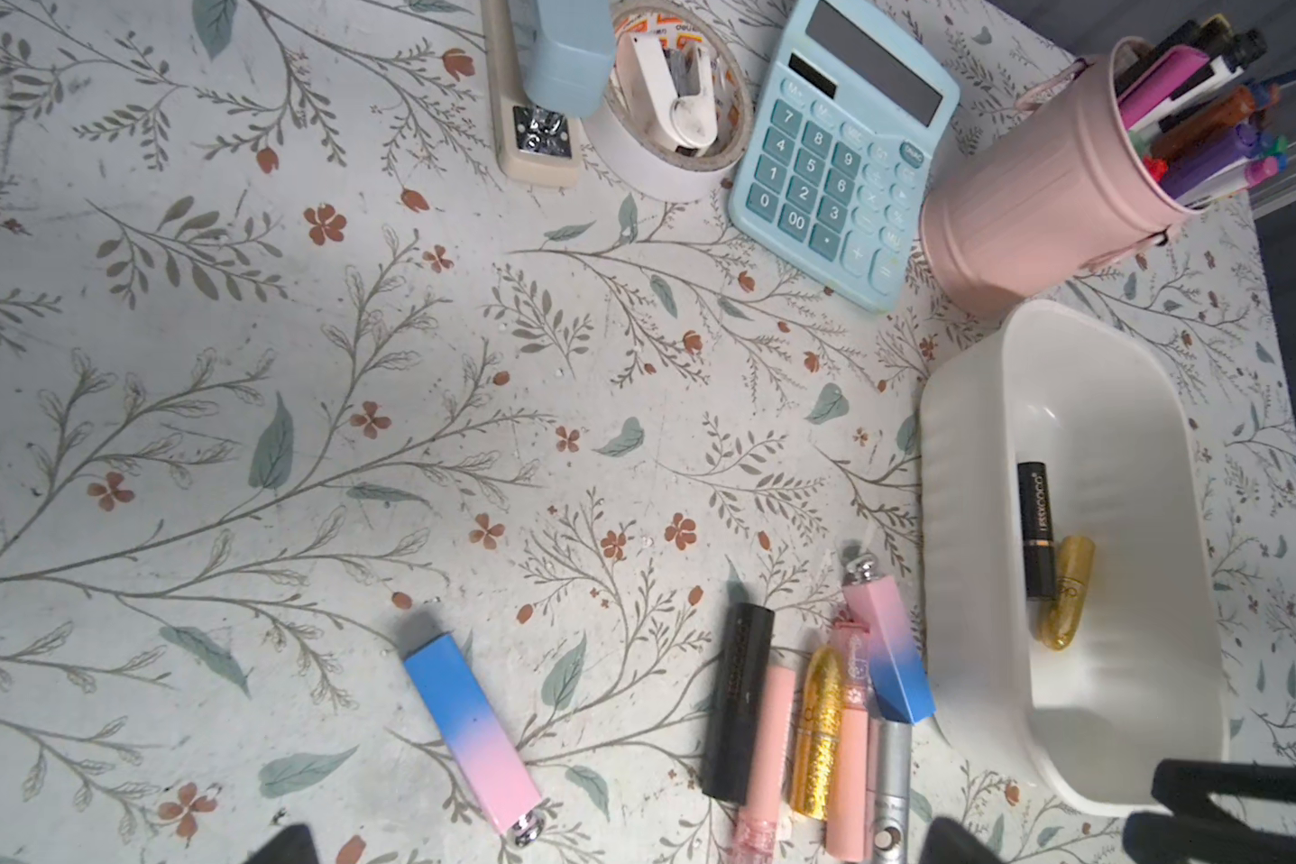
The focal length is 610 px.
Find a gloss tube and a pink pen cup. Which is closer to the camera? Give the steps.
Gloss tube: at (756, 825), depth ~ 26.3 cm
Pink pen cup: at (1051, 205), depth ~ 33.0 cm
Depths: 26.3 < 33.0
Closer to the camera: gloss tube
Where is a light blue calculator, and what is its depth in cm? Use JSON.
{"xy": [852, 114], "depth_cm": 35.4}
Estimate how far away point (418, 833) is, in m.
0.224
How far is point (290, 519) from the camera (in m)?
0.225
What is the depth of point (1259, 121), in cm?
29.2
